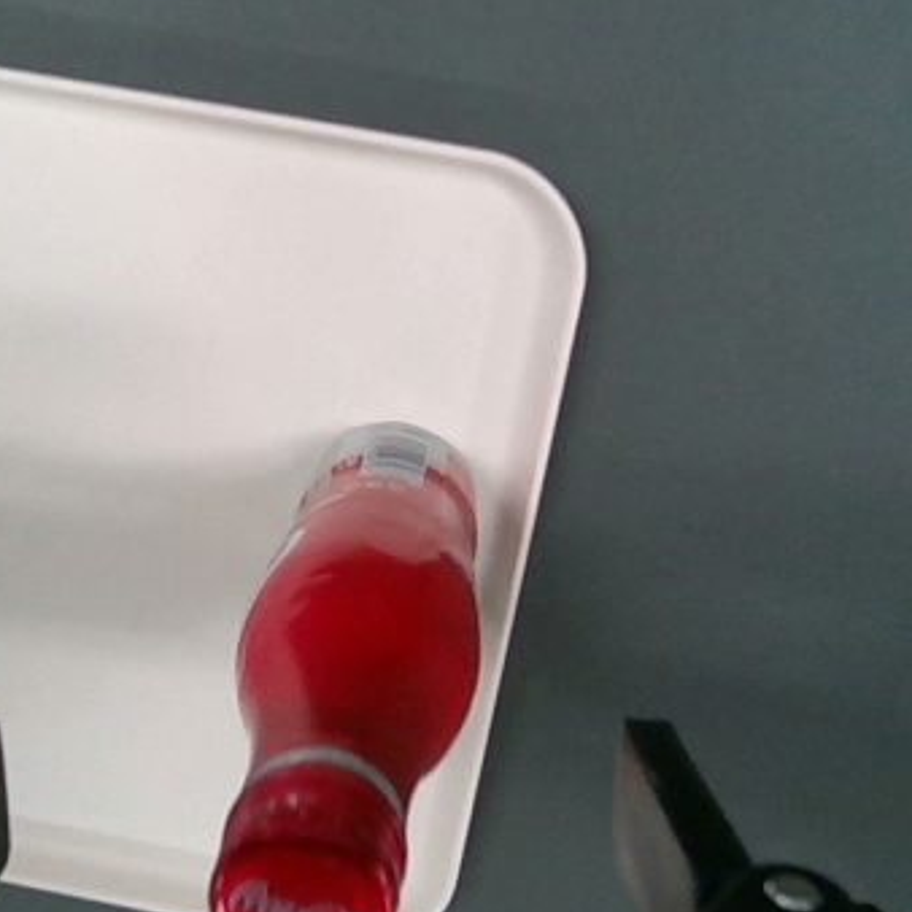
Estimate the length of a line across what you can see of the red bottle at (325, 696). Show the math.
True size ≈ 4.6 cm
Opposite edges: (239, 668), (452, 739)
Size in pixels = √((452 - 239)² + (739 - 668)²) = 225 px
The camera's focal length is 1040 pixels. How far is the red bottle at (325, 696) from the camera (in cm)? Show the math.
Depth = focal length · true size / size in pixels = 1040 · 4.6 / 225 = 21.3 cm
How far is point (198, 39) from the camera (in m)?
0.318
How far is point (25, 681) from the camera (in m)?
0.356
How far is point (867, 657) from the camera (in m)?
0.341
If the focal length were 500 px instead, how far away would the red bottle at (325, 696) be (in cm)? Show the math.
Depth = focal length · true size / size in pixels = 500 · 4.6 / 225 = 10.2 cm
